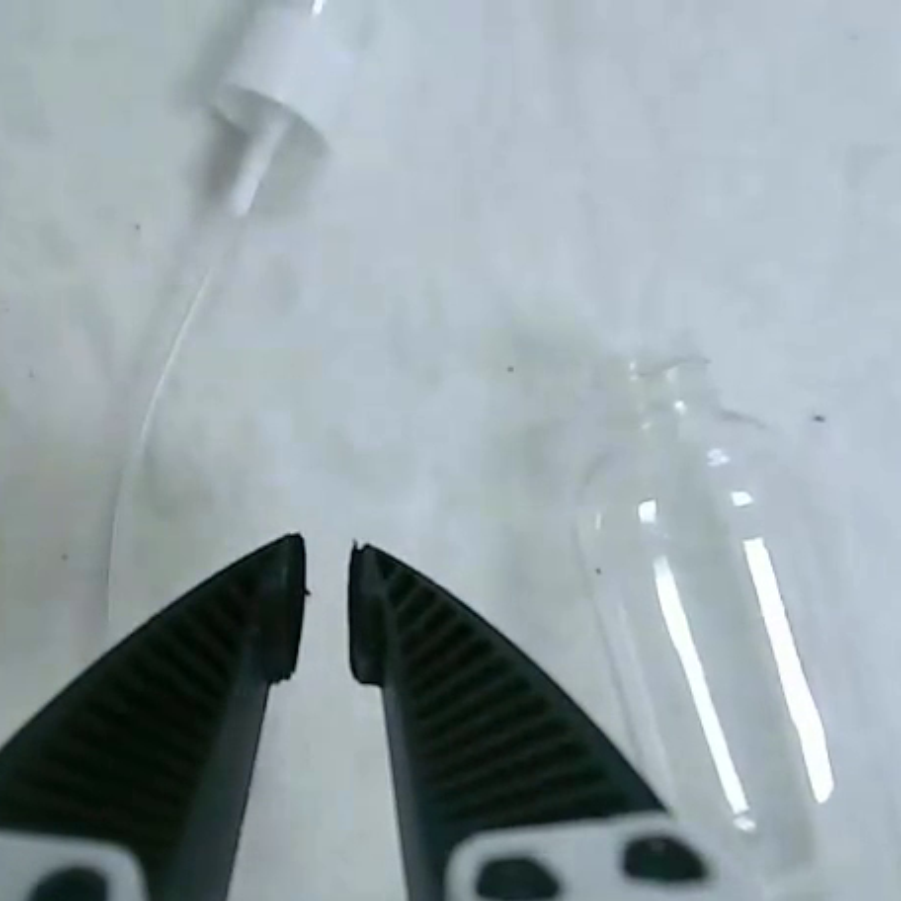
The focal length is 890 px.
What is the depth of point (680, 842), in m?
0.078
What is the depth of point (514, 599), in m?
0.191
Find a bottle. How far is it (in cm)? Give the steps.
Location: (755, 732)
Endpoints: (620, 694), (859, 631)
Size in pixels = sqrt((859 - 620)^2 + (694 - 631)^2) = 247 px
True size ≈ 5.2 cm
Distance = focal length * true size / size in pixels = 890 * 5.2 / 247 = 18.7 cm
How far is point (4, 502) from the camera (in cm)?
19.1
